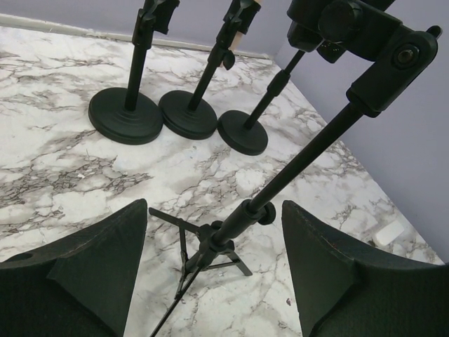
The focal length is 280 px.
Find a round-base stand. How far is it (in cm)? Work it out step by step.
Pixel: (250, 142)
Edges: (220, 117), (265, 149)
Size in the image = √((265 − 220)² + (149 − 117)²) = 55 px
Actual size ≈ 10.8 cm
Depth = focal length × actual size / size in the image = 280 × 10.8 / 55 = 55.0 cm
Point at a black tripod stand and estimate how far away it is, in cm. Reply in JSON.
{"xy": [403, 52], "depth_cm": 11.9}
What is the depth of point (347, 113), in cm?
14.8
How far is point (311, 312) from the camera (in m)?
0.099
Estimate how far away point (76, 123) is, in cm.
39.0
